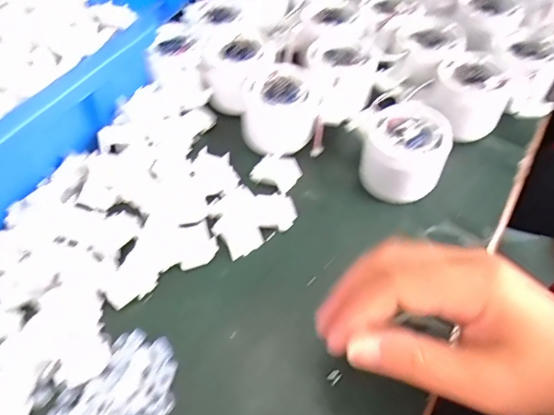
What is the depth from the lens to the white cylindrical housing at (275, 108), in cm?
36.8
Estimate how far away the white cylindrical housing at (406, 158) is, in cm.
33.1
